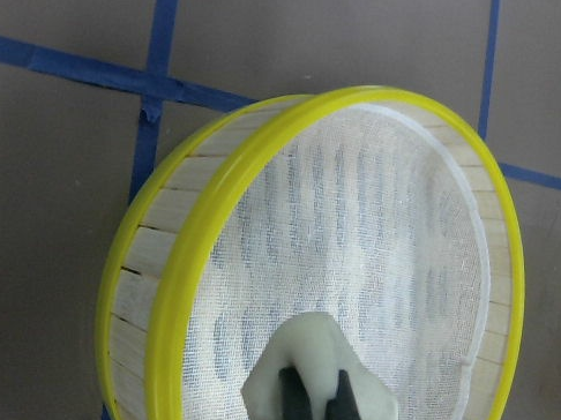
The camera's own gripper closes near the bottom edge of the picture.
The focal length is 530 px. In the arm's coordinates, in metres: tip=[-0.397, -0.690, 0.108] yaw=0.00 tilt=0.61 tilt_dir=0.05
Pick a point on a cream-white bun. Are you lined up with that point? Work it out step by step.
Cream-white bun: at (309, 360)
Going straight down, the gripper lands at: (194, 338)
Gap right in the picture ≈ -0.004 m
Gap up in the picture ≈ 0.015 m (as if seen from straight overhead; perspective puts the point's pixel below the landing spot)
Picture right, in the arm's axes = (cos(yaw), sin(yaw)) = (cos(0.00), sin(0.00)) = (1.000, 0.000)
Picture up, in the arm's axes = (-sin(yaw), cos(yaw)) = (0.000, 1.000)
Move = gap right · picture right + gap up · picture up = -0.004 · (1.000, 0.000) + 0.015 · (0.000, 1.000) = (-0.004, 0.015) m
Goal = tip + move = (-0.397, -0.690) + (-0.004, 0.015) = (-0.401, -0.675) m
Distance to move = √((-0.004)² + 0.015²) = 0.016 m
Lined up (within 0.02 m)? 0.016 < 0.02, so yes
